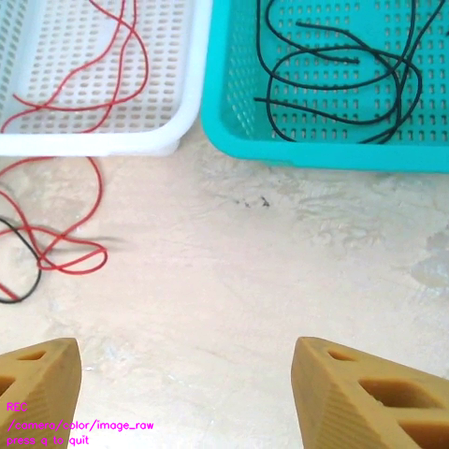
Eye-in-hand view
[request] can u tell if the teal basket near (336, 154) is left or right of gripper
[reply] right
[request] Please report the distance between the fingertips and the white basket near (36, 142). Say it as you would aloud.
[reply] nine inches
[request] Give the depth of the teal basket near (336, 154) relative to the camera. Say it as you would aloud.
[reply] nine inches
